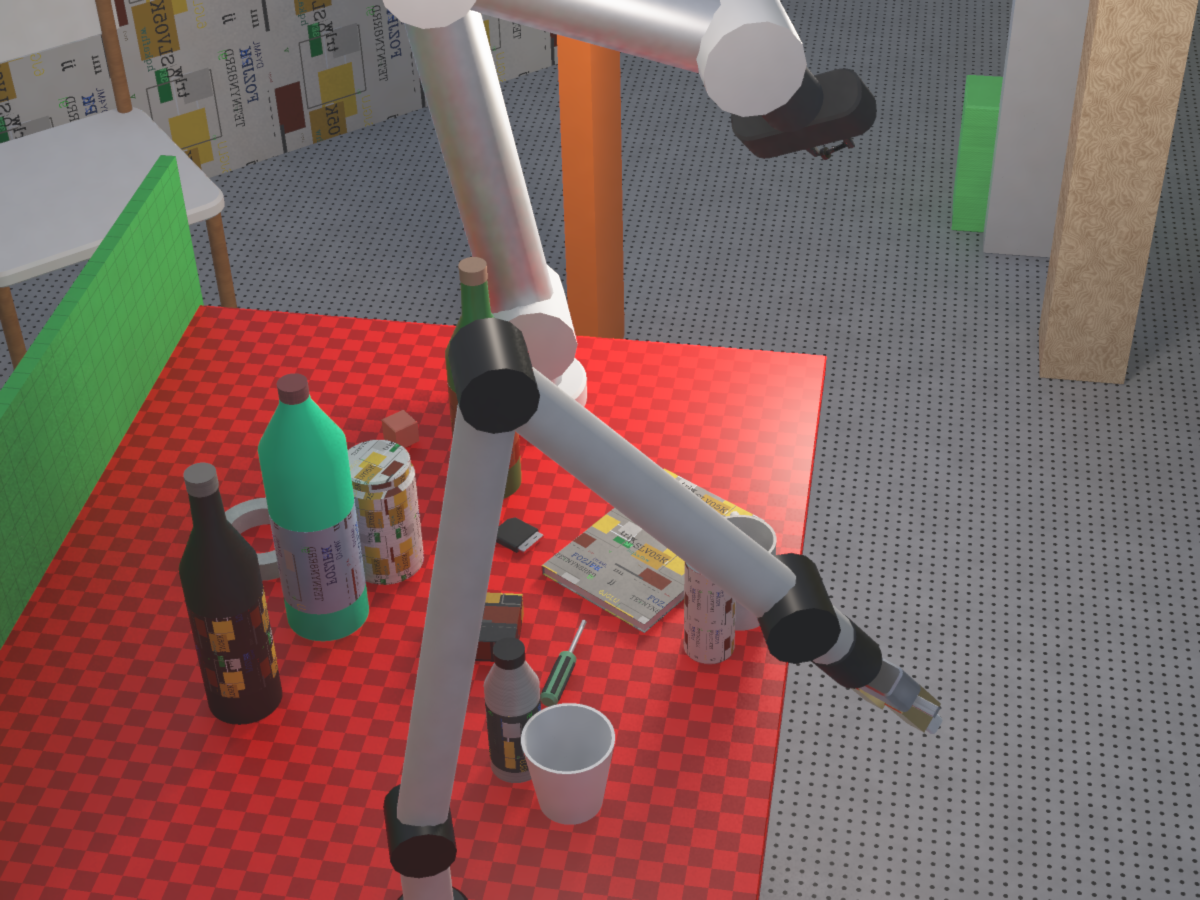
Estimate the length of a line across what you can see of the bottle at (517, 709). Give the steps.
True span ≈ 5.1 cm
Opposite edges: (486, 711), (540, 708)
Span in the image = √((540 - 486)² + (711 - 708)²) = 54 px
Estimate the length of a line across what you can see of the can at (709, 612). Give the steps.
True span ≈ 5.2 cm
Opposite edges: (684, 612), (735, 612)
Span in the image = 735 - 684 = 51 px
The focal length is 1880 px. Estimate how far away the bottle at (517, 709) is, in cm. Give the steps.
Distance from the camera = focal length × true span / span in the image = 1880 × 5.1 / 54 = 177.6 cm
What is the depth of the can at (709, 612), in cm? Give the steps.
Distance from the camera = focal length × true span / span in the image = 1880 × 5.2 / 51 = 191.7 cm
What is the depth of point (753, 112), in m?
1.910
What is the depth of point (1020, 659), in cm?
297.6
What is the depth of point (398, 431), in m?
2.221
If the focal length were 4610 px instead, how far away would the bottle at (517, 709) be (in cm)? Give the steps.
Distance from the camera = focal length × true span / span in the image = 4610 × 5.1 / 54 = 435.4 cm
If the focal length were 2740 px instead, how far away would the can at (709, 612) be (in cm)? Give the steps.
Distance from the camera = focal length × true span / span in the image = 2740 × 5.2 / 51 = 279.4 cm
